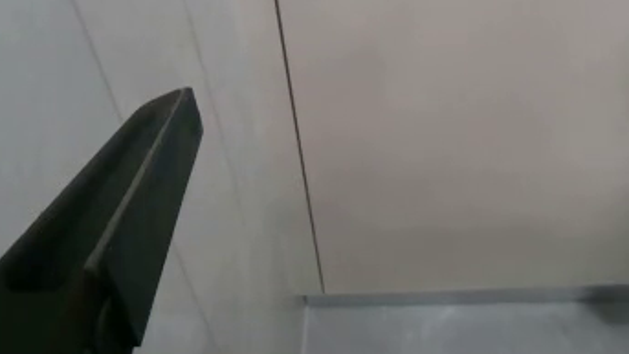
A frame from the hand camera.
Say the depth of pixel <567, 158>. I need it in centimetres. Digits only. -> 58.0
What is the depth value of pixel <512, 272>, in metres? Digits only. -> 0.720
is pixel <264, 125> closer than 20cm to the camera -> no
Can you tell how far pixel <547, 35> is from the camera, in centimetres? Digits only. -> 47.7
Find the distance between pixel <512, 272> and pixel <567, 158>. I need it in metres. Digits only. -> 0.194
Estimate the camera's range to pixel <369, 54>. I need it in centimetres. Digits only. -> 49.7
